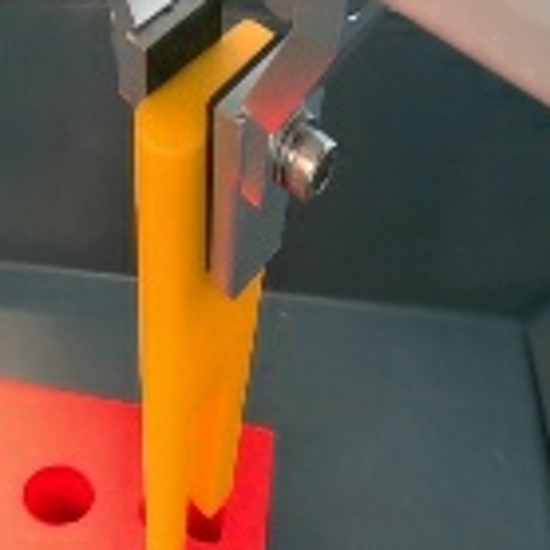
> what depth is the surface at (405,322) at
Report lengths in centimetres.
Roughly 45.7 cm.
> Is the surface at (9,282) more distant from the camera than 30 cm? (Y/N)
Y
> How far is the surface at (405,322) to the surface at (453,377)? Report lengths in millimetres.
Best guess: 44 mm.
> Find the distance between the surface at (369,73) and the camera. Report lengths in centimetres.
It's roughly 39.4 cm from the lens.
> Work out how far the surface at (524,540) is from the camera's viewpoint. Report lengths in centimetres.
Estimated at 37.8 cm.
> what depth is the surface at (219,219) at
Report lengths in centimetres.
The surface at (219,219) sits about 14.0 cm away.
